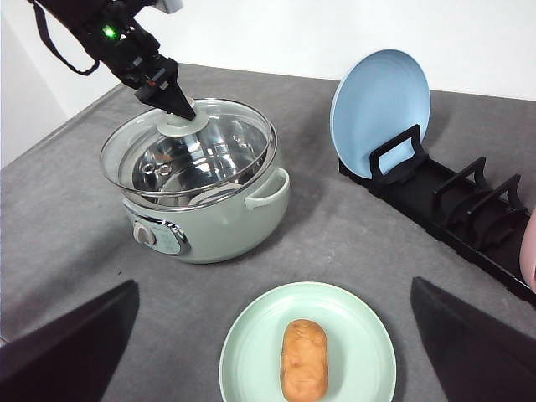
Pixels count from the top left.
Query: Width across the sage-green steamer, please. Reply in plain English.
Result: 220 mm, roughly.
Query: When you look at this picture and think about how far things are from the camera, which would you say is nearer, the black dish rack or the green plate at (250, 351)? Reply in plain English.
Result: Should be the green plate.
